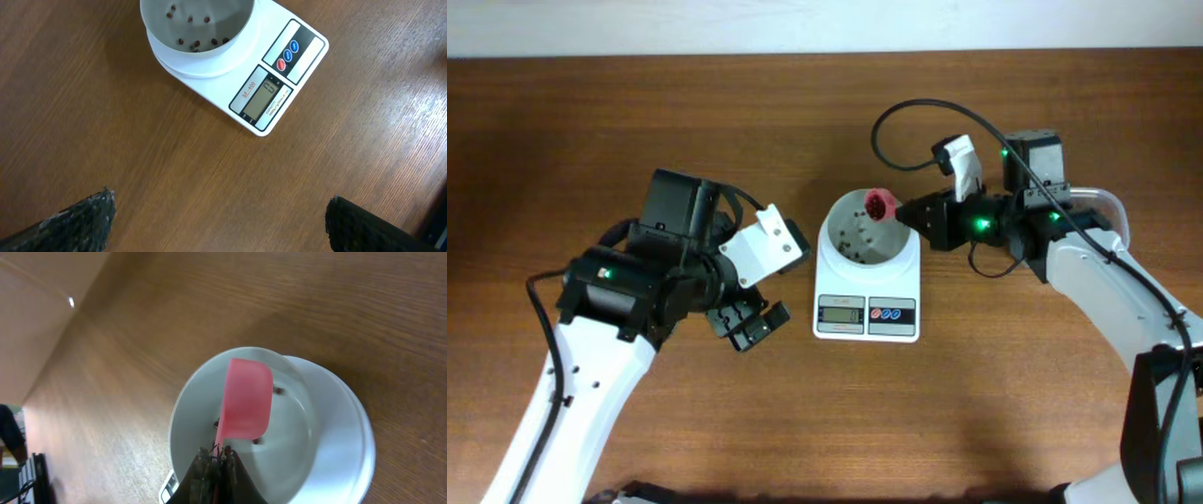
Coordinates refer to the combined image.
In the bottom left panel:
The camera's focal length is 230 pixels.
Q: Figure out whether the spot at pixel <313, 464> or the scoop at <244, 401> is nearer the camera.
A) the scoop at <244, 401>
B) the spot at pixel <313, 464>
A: A)
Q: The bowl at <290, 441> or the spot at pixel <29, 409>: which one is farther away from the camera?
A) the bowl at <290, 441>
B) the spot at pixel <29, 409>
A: B)
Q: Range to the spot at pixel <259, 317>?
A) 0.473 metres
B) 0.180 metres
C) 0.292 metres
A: C)
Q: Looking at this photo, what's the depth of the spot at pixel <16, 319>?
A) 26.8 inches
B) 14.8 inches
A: A)
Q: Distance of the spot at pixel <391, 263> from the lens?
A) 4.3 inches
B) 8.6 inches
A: B)
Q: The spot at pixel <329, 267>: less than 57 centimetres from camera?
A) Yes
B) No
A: A)
